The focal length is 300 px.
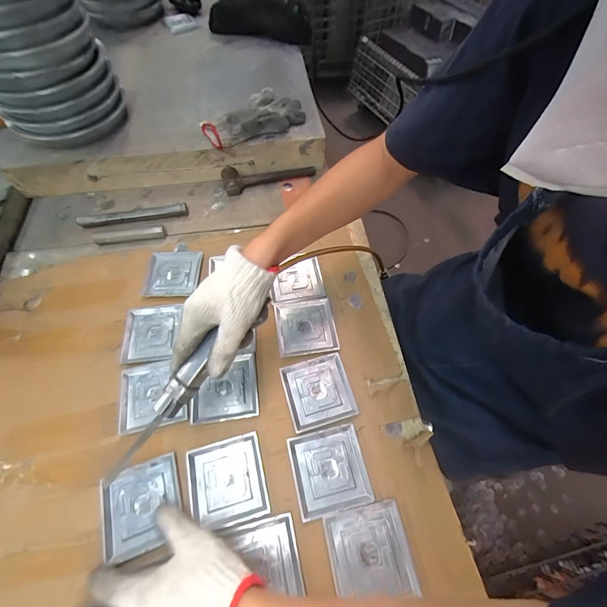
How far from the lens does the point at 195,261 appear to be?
52.2 cm

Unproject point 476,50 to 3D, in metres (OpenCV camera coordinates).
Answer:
(0.148, -0.216, 0.258)

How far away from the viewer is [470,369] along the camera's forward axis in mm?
425

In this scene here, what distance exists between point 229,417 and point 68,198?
57.2 centimetres

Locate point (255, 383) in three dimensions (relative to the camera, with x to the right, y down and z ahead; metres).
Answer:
(-0.068, 0.113, 0.428)

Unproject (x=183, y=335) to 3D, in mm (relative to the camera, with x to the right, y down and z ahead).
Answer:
(-133, 36, 332)

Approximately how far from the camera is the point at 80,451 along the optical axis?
39.2 cm

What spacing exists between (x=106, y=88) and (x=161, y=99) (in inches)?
8.41

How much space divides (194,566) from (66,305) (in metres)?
0.43

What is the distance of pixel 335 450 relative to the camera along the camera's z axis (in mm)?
387

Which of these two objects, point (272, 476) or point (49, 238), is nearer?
point (272, 476)

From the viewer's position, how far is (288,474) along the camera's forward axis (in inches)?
14.97

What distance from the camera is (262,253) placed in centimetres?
32.5

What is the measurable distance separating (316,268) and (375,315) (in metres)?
0.12

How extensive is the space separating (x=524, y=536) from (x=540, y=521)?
74 millimetres

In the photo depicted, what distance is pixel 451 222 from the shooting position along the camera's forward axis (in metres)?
1.41

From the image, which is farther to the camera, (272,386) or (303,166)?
(303,166)

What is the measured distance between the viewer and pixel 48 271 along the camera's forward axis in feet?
1.73

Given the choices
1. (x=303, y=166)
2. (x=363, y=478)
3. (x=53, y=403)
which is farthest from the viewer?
(x=303, y=166)

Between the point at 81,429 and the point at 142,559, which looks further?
the point at 81,429

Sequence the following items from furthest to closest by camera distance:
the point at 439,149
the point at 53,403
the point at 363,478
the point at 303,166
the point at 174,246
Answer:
the point at 303,166, the point at 174,246, the point at 53,403, the point at 363,478, the point at 439,149

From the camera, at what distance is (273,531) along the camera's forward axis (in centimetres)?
34.9

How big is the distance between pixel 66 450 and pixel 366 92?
1927 millimetres
